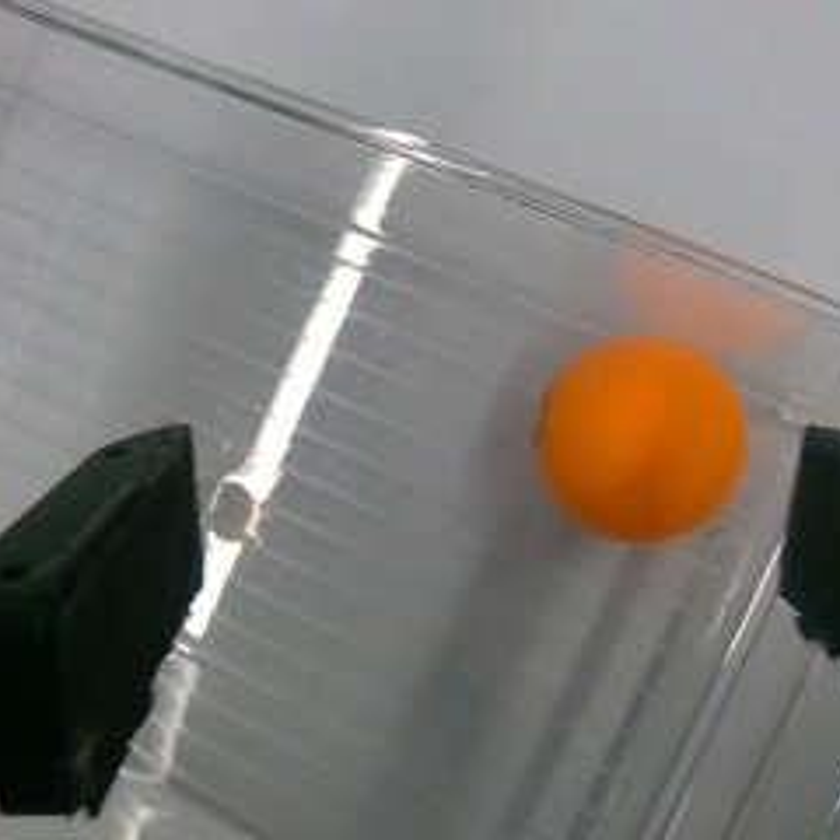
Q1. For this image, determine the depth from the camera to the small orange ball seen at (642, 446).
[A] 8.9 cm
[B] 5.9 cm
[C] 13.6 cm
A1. C

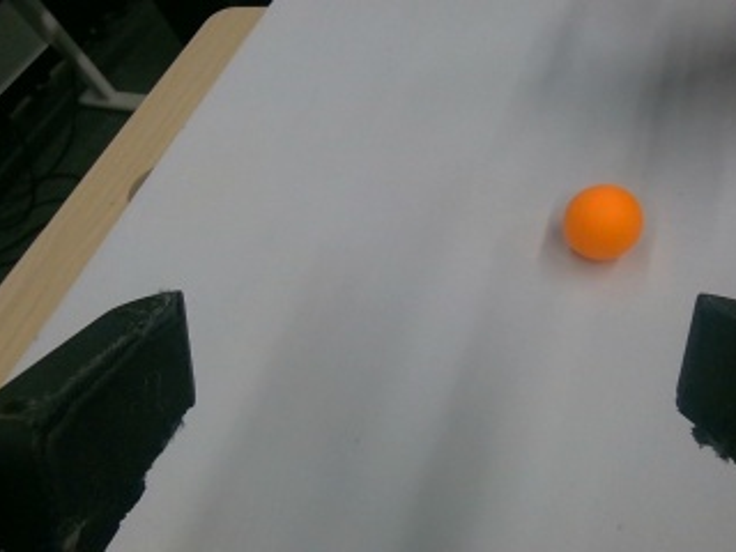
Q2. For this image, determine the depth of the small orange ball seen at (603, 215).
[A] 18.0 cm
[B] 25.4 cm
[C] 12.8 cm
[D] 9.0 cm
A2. B

